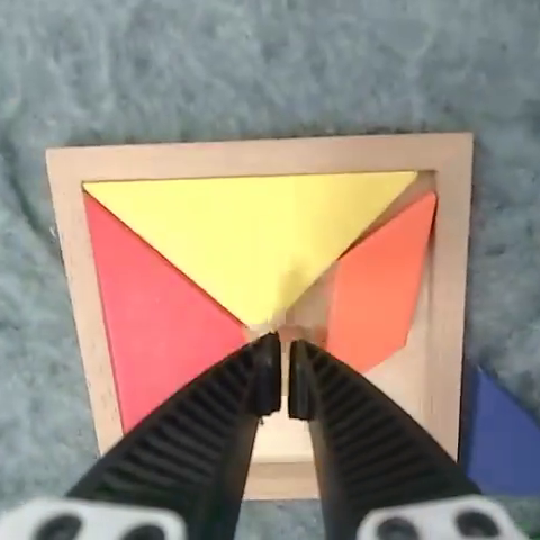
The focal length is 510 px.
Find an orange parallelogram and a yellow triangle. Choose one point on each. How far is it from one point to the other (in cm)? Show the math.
Orange parallelogram: pixel (376, 287), depth ≈ 15.6 cm
Yellow triangle: pixel (251, 232), depth ≈ 15.1 cm
Offset in the image plane ≈ 4.1 cm
Depth offset = 15.6 − 15.1 = 0.5 cm
Total distance = √(offset in the image plane² + depth offset²) = √(4.1² + 0.5²) = 4.1 cm
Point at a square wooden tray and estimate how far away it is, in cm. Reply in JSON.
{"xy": [455, 282], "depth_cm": 15.7}
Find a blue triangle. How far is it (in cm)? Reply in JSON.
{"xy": [510, 443], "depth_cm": 17.0}
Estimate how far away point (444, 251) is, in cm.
15.4
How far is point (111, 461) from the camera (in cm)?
8.4
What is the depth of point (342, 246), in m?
0.15
